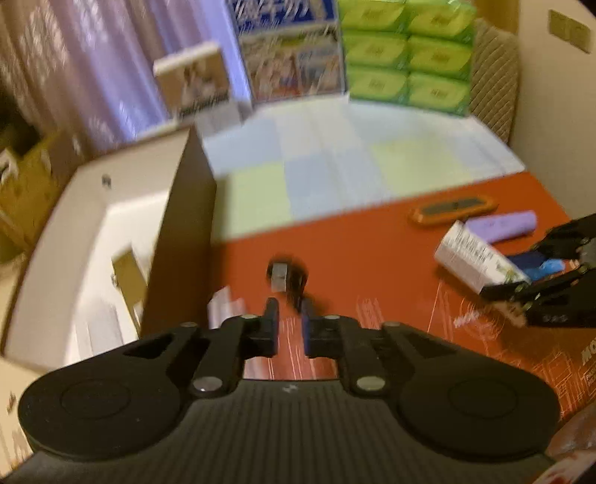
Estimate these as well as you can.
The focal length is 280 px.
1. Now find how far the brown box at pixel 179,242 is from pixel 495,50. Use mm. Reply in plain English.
Going straight from pixel 495,50 to the brown box at pixel 179,242 covers 957 mm.
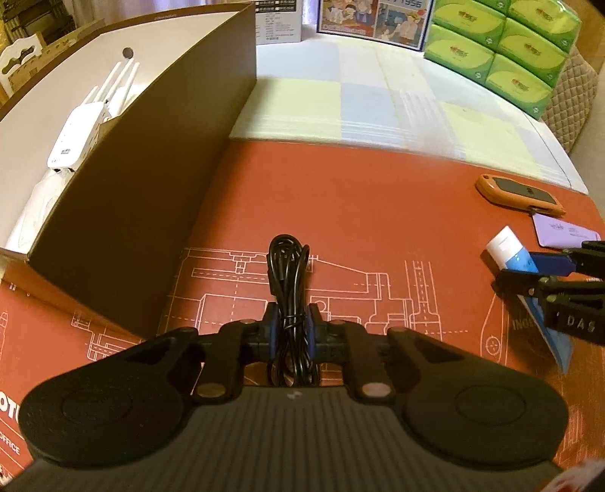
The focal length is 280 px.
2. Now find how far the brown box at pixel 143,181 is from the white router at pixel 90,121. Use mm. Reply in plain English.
Going straight from the white router at pixel 90,121 to the brown box at pixel 143,181 covers 193 mm.
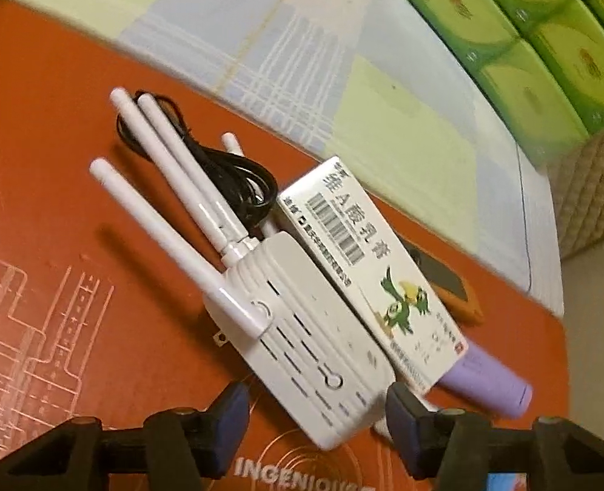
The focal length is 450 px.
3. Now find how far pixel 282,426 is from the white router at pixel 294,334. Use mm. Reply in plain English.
Going straight from the white router at pixel 294,334 to pixel 282,426 covers 64 mm.
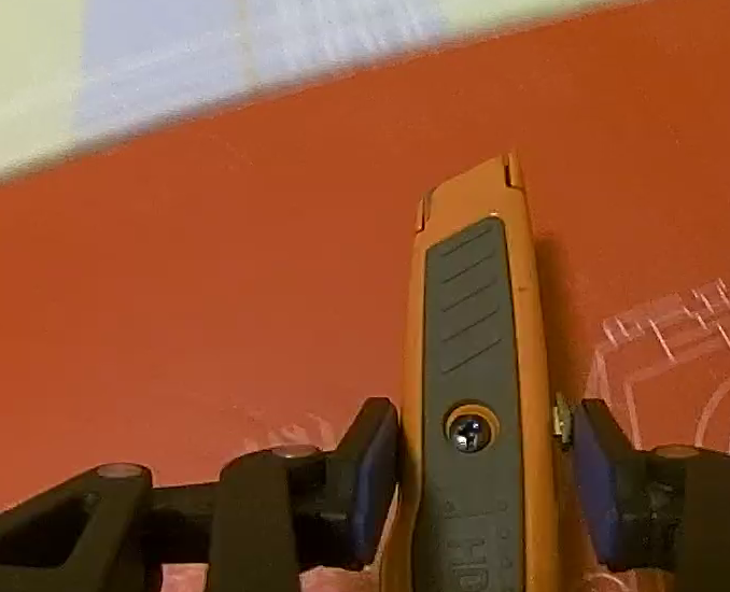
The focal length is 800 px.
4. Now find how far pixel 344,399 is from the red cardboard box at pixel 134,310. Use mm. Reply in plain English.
Going straight from the red cardboard box at pixel 134,310 to pixel 344,399 covers 75 mm.
